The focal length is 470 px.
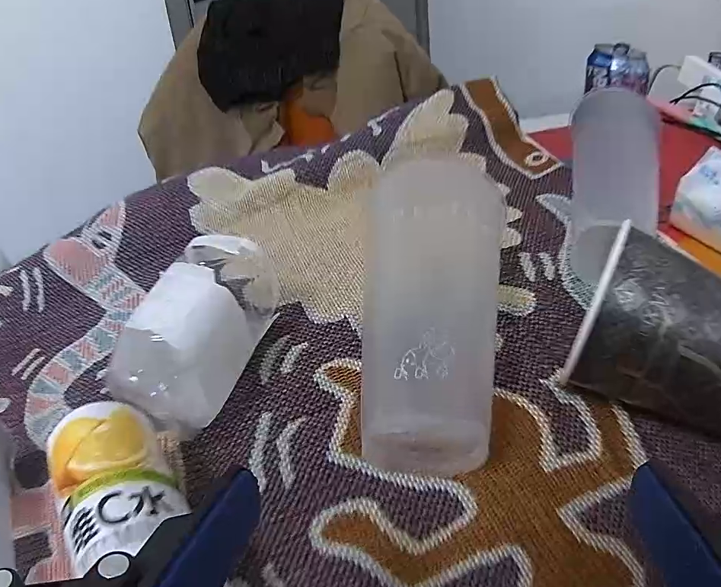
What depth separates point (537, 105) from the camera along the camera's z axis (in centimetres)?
122.2

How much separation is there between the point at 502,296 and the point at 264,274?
5.78 inches

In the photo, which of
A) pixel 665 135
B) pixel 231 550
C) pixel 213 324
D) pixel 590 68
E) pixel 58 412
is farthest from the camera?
pixel 665 135

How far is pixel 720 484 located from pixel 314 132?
2.733 feet

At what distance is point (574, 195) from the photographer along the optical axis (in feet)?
0.99

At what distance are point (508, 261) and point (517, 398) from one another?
0.11 meters

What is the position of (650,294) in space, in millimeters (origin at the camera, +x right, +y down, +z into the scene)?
(119, -2, 168)

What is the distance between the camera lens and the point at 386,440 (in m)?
0.18

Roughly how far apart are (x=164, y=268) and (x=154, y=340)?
177mm

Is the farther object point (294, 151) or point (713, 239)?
point (294, 151)

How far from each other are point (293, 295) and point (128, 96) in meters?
1.45

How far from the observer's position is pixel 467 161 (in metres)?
0.42

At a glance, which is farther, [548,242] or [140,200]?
[140,200]

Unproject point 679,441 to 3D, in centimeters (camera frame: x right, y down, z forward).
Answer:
(16.1, 7.4, 18.9)

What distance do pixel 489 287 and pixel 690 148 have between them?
16.21 inches

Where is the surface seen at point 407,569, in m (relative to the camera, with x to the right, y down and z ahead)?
(0.016, 0.117, 0.174)

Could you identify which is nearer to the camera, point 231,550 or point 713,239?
point 231,550

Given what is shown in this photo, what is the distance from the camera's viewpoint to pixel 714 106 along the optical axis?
1.489ft

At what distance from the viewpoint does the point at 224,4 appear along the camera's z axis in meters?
0.78

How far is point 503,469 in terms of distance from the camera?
0.661 feet

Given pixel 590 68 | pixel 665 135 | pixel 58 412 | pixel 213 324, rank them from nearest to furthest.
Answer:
pixel 213 324 < pixel 58 412 < pixel 590 68 < pixel 665 135

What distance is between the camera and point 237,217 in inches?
15.70

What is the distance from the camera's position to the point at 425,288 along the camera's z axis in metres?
0.21
